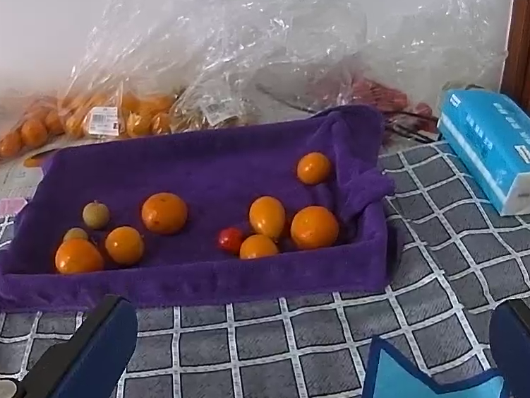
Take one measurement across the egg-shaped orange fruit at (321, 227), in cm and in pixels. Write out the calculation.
Actual span ≈ 4.0 cm
Edge pixels: (291, 227), (339, 227)
Span in the image = 339 − 291 = 48 px
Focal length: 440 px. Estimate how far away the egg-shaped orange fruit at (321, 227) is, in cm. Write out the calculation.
Distance from the camera = focal length × actual span ÷ span in the image = 440 × 4.0 ÷ 48 = 36.7 cm
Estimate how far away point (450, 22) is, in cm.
53.9
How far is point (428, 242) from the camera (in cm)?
38.3
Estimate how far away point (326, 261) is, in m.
0.33
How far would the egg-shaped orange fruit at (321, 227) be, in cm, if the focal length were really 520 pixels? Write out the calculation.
Distance from the camera = focal length × actual span ÷ span in the image = 520 × 4.0 ÷ 48 = 43.3 cm
